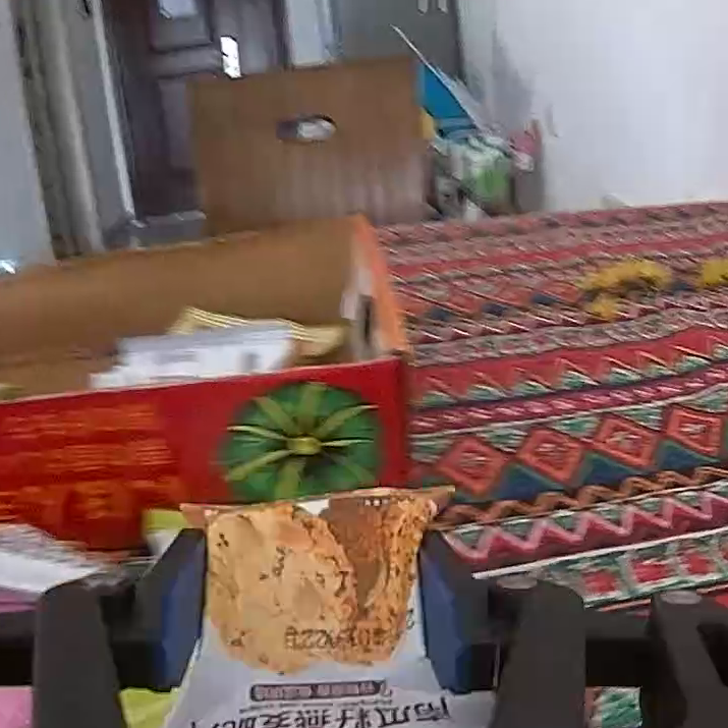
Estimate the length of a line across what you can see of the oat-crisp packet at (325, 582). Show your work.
Actual size ~ 2.7 cm
Edges: (317, 501), (334, 662)
Size in the image = sqrt((334 - 317)**2 + (662 - 501)**2) = 162 px
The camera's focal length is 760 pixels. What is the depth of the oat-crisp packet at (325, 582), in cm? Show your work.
Depth = focal length * actual size / size in the image = 760 * 2.7 / 162 = 12.7 cm
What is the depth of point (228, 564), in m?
0.123
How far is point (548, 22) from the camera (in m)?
1.718
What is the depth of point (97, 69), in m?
4.292
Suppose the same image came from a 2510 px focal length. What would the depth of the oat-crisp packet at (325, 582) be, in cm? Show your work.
Depth = focal length * actual size / size in the image = 2510 * 2.7 / 162 = 41.8 cm
